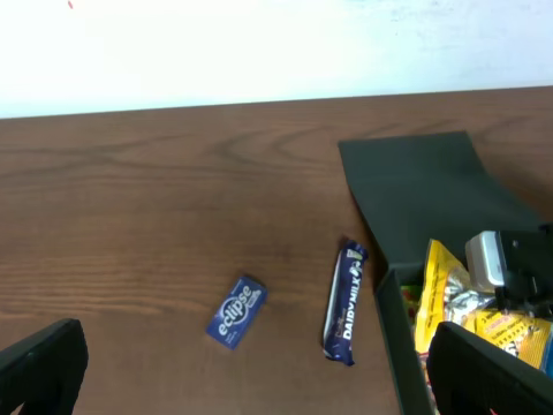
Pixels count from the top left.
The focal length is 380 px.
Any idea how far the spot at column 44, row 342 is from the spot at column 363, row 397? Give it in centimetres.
39.7

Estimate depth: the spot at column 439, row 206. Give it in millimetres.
482

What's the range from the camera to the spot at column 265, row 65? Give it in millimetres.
604

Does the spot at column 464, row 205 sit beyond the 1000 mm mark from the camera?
no

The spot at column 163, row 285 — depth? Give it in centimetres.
46.8

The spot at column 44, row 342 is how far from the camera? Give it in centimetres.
7.6

